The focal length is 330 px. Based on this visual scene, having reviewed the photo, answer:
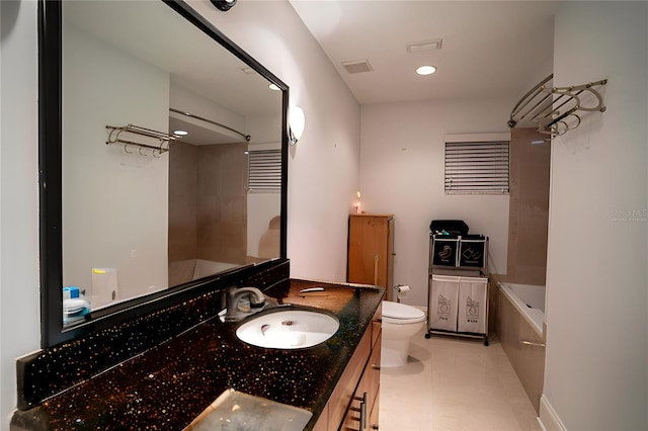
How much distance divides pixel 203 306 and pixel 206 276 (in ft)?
0.43

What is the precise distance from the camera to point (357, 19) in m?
2.17

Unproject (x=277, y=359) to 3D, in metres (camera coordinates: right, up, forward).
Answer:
(-0.13, -0.41, 0.96)

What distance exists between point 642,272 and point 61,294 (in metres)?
1.83

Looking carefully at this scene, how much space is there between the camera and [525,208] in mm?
3553

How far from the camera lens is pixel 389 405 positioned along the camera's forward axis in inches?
89.3

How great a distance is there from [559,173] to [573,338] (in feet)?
3.01

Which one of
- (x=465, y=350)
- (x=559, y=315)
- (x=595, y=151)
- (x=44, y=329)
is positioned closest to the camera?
(x=44, y=329)

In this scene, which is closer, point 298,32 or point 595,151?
point 595,151

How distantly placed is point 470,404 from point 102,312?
2.35 meters

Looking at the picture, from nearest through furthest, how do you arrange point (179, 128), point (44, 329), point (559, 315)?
point (44, 329) → point (179, 128) → point (559, 315)

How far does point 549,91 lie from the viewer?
1.66 meters

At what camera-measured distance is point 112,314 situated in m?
0.91

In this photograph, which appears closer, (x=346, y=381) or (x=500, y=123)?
(x=346, y=381)

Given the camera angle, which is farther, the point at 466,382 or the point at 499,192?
the point at 499,192

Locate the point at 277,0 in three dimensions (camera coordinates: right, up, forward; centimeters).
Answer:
(-25, 118, 183)

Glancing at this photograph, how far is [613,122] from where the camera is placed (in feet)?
4.69

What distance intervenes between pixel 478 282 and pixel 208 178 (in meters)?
2.87

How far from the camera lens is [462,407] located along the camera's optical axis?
2.25 metres

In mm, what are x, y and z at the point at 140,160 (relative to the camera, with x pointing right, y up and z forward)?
(-574, 172, 1042)

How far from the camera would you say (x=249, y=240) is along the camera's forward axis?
1647 mm

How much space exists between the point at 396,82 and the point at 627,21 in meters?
2.06

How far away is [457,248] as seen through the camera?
338 centimetres
